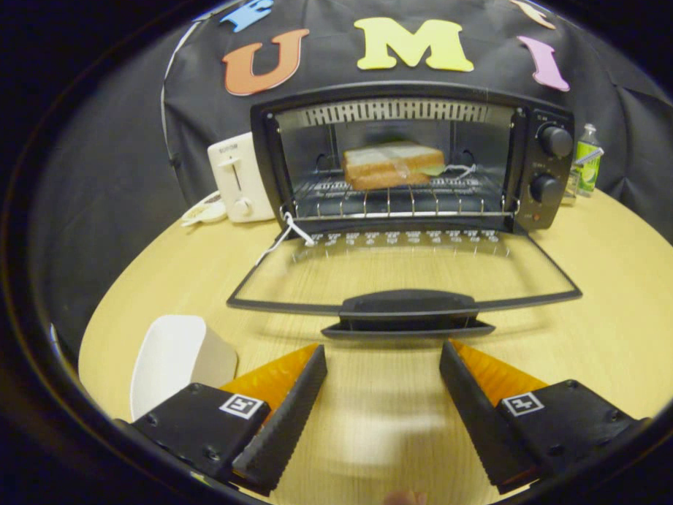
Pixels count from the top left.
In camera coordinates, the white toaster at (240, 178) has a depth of 10.9 in.
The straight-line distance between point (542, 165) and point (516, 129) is 1.9 in.
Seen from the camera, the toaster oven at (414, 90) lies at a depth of 5.3 in.
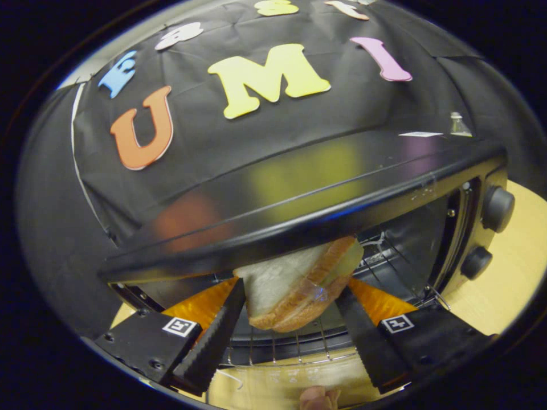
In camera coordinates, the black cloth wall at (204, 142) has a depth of 18.3 in.
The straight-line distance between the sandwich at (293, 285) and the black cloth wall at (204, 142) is 19.0 in.
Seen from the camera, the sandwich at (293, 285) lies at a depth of 4.4 in.
